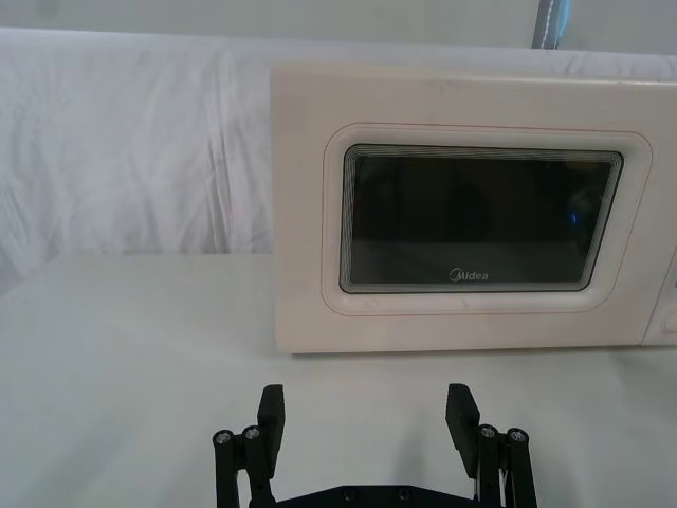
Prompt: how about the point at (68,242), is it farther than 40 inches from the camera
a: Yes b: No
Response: b

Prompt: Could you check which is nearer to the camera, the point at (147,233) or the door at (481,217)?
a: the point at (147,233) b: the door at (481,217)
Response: b

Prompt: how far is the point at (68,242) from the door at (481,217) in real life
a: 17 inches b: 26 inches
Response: b

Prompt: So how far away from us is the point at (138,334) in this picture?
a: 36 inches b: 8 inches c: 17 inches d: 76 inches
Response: c

